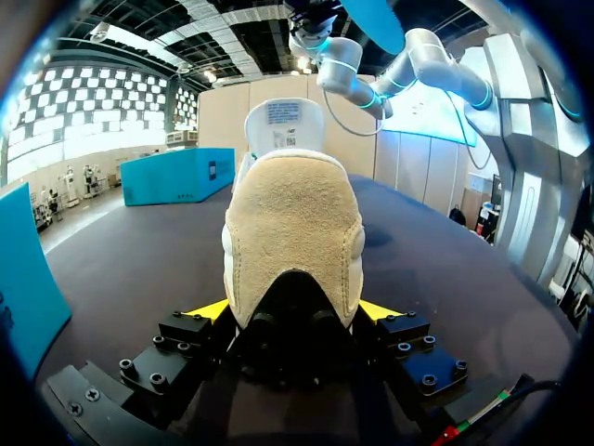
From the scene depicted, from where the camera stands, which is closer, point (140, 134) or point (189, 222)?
point (189, 222)

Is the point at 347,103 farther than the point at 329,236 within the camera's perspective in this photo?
Yes

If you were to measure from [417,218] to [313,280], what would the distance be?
413 millimetres

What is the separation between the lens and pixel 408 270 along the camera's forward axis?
0.200 meters

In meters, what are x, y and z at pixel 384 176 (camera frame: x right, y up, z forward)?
(1.058, 0.611, 2.105)

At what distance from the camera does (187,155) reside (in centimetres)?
41.0

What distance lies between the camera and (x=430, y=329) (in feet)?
0.387

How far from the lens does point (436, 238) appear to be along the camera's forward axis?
28.4 cm

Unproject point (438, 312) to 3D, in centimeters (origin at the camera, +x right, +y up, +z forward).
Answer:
(13.2, -7.8, 13.3)

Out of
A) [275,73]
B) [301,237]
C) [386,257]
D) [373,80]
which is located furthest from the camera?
[275,73]

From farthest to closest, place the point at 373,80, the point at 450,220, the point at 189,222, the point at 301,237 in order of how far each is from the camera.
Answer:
the point at 373,80 > the point at 450,220 > the point at 189,222 > the point at 301,237

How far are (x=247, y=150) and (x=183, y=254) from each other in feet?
8.002

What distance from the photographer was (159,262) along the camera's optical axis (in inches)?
7.94

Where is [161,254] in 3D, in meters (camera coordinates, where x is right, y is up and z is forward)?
(-0.183, -0.036, 0.221)

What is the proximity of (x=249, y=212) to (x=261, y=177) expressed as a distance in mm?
12

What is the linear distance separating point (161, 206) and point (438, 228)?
66.3 centimetres

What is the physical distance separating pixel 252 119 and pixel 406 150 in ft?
8.185

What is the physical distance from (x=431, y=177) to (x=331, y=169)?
277.1 cm

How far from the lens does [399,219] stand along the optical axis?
0.367 metres

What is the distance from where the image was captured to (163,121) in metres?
4.602

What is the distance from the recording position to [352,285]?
0.072 m

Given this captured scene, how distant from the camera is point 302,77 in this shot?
1.856 meters

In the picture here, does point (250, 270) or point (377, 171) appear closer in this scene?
point (250, 270)
